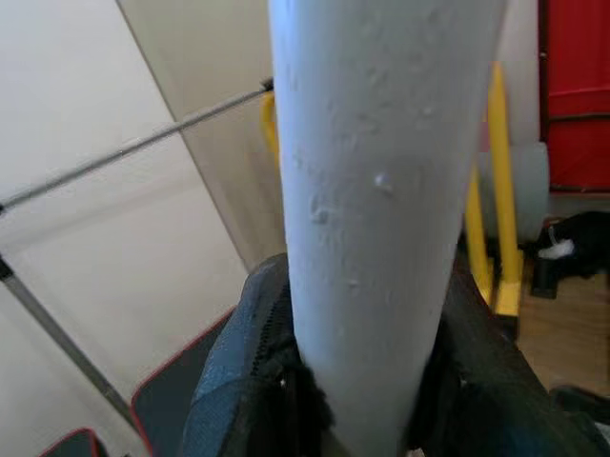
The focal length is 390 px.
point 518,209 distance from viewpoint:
95.1 cm.
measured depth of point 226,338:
6.6 cm.
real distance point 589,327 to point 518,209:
31.1 cm.
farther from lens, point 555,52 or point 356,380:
Point 555,52.
